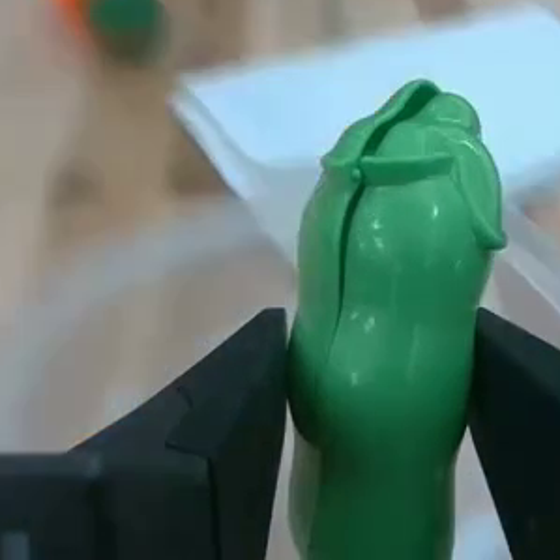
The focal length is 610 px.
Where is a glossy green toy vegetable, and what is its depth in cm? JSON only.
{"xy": [399, 235], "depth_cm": 8.2}
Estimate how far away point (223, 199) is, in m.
0.25
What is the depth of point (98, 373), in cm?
19.2
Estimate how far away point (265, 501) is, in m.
0.08
